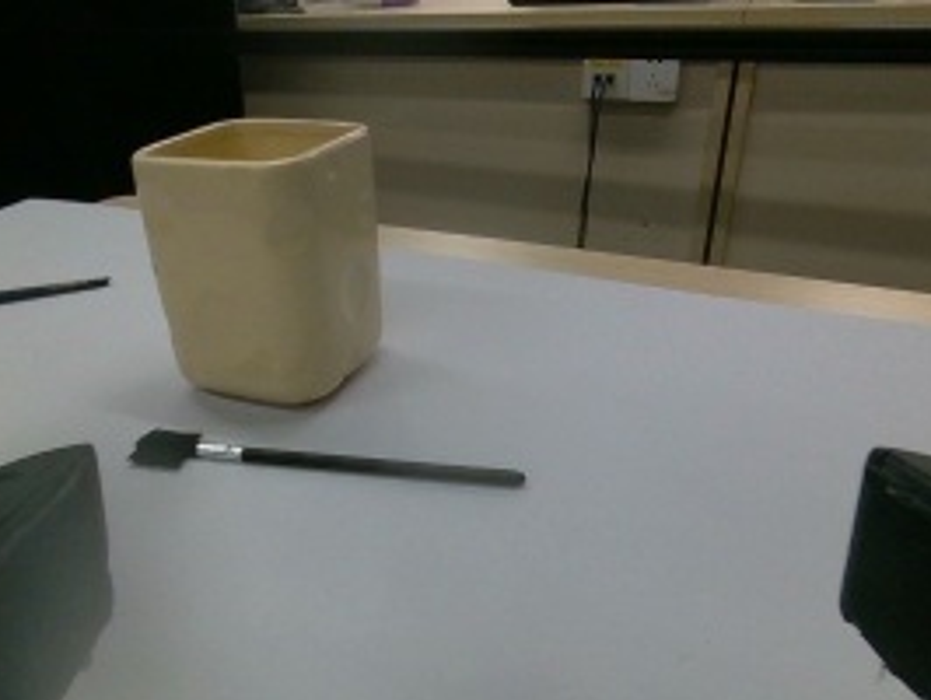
**Can you estimate how wide the cup actually is in centimeters? Format: JSON**
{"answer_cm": 9.5}

**distance camera the black brush at x=166, y=446
Report lengths in centimeters. Format: JSON**
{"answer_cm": 32.2}

